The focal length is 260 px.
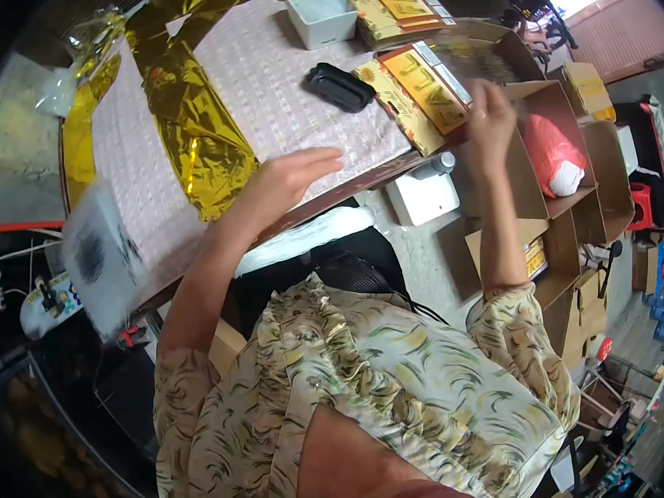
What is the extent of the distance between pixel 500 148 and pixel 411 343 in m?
0.281

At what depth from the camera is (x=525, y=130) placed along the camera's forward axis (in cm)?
67.8

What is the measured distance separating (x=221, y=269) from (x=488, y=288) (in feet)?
1.279

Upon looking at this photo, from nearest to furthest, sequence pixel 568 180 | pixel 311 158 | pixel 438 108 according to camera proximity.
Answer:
pixel 311 158 → pixel 438 108 → pixel 568 180

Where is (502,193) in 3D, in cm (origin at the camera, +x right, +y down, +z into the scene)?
(24.1, -7.9, 29.9)

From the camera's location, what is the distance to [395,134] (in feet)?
1.218

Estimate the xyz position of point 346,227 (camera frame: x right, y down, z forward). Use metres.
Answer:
(0.033, -0.048, 0.559)

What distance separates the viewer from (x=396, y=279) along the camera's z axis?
0.557 metres

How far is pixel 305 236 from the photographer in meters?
0.565

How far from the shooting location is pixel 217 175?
374 mm

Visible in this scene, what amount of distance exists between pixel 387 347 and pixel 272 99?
0.401 meters

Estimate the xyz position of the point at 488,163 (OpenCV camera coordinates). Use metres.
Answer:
(0.211, -0.117, 0.287)

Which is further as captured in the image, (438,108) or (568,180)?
(568,180)

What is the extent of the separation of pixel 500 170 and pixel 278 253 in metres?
0.461

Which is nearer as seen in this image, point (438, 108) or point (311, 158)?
point (311, 158)

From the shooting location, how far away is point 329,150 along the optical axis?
31.7 centimetres

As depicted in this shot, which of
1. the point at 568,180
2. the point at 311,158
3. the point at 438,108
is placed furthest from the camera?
the point at 568,180

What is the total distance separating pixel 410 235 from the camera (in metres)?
1.108

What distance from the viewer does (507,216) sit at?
306 mm

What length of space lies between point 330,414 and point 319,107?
41.5cm

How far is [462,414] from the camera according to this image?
155mm

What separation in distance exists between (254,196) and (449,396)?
28.9cm
